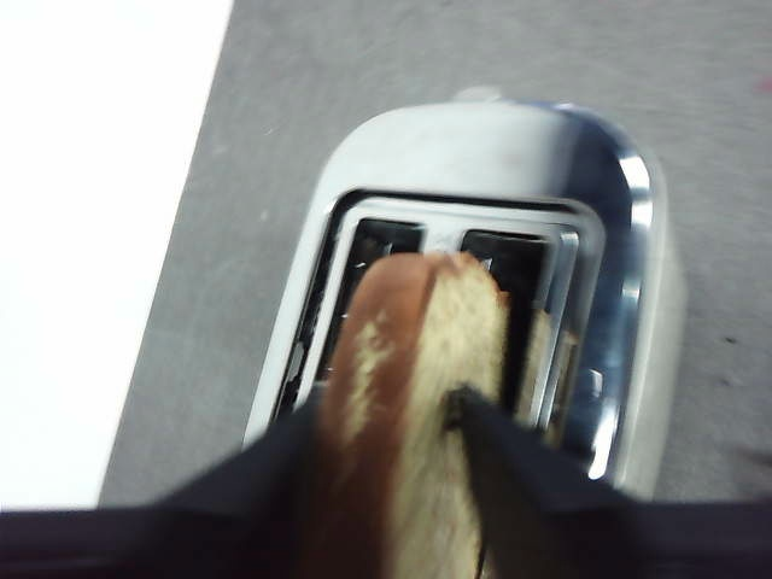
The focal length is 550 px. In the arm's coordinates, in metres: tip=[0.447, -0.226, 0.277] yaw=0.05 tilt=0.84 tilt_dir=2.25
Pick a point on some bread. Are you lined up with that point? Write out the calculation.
Bread: at (390, 499)
Where the gripper would land, going straight down: (629, 432)
Error right in the picture ~ 0.022 m, ignoring height (the point only appears left of the landing spot because of the viewpoint)
Error up in the picture ~ -0.020 m
Picture right, in the arm's axes = (cos(yaw), sin(yaw)) = (cos(0.05), sin(0.05)) = (0.999, 0.050)
Picture up, in the arm's axes = (-sin(yaw), cos(yaw)) = (-0.050, 0.999)
Move = error right * picture right + error up * picture up = 0.022 * (0.999, 0.050) + (-0.020) * (-0.050, 0.999) = (0.023, -0.019) m
Goal = tip + move = (0.447, -0.226) + (0.023, -0.019) = (0.470, -0.245) m
Distance to move = sqrt(0.023**2 + (-0.019)**2) = 0.030 m
Lined up (within 0.02 m)? 0.030 >= 0.02, so no
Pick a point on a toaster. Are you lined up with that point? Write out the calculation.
Toaster: at (543, 189)
Where the gripper would land, going straight down: (629, 432)
Error right in the picture ~ 0.017 m, ignoring height (the point only appears left of the landing spot because of the viewpoint)
Error up in the picture ~ 0.083 m
Picture right, in the arm's axes = (cos(yaw), sin(yaw)) = (cos(0.05), sin(0.05)) = (0.999, 0.050)
Picture up, in the arm's axes = (-sin(yaw), cos(yaw)) = (-0.050, 0.999)
Move = error right * picture right + error up * picture up = 0.017 * (0.999, 0.050) + 0.083 * (-0.050, 0.999) = (0.013, 0.084) m
Goal = tip + move = (0.447, -0.226) + (0.013, 0.084) = (0.460, -0.142) m
Distance to move = sqrt(0.013**2 + 0.084**2) = 0.085 m
Lined up (within 0.02 m)? 0.085 >= 0.02, so no
